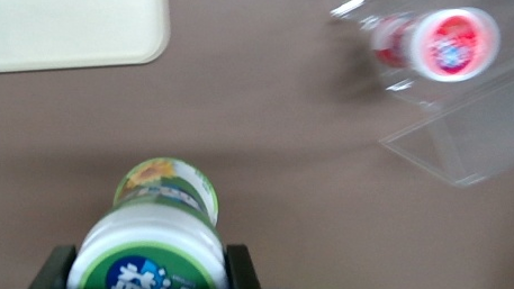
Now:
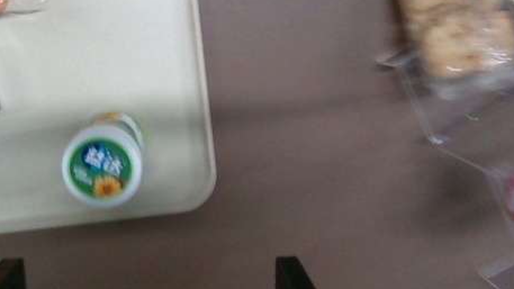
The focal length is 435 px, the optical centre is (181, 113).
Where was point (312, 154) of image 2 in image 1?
[244, 27]
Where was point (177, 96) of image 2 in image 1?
out of view
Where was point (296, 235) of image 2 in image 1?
[230, 94]
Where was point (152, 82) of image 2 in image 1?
out of view
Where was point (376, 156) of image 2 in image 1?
[296, 33]
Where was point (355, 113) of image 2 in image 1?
out of view
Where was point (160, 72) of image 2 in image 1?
out of view
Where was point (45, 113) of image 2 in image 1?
out of view
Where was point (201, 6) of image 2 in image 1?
out of view
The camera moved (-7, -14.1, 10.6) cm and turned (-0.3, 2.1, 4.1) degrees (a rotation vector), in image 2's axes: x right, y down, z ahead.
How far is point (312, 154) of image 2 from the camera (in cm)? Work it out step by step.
Match in image 1: (244, 27)
Lens distortion: small
With the camera's turn undone = (244, 27) rotated by (0.3, -2.1, -4.1) degrees = (222, 21)
Parallax in y = 21 − 154 = -133 px
Pixels from centre = 21 − 113 = -92 px
Depth = (focal length × move down − pixels from centre × move ahead) / parallax = (435 × (-14.1) − (-92) × 10.6) / (-133) = (-6133.5 − (-975.2)) / (-133) = -5158.3 / (-133) = 38.8 cm
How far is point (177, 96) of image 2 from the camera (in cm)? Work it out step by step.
Match in image 1: out of view, so can't triangulate
Estimated depth ≈ 37.3 cm
